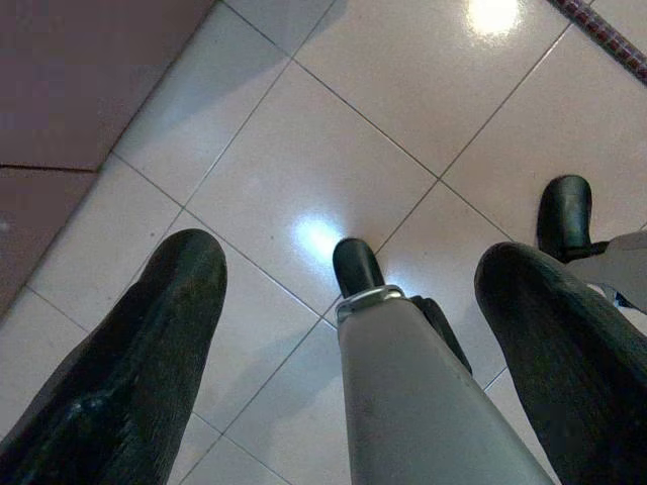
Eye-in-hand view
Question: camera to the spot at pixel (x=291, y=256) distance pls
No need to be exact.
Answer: It's roughly 68 cm from the lens.

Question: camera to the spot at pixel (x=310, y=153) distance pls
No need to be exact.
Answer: It's roughly 65 cm from the lens.

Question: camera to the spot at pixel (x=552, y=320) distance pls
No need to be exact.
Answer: It's roughly 7 cm from the lens.

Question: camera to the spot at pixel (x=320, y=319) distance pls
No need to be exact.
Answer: It's roughly 69 cm from the lens.

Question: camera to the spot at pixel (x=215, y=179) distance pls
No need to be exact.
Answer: It's roughly 66 cm from the lens.

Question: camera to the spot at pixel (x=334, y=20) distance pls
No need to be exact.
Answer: It's roughly 61 cm from the lens.

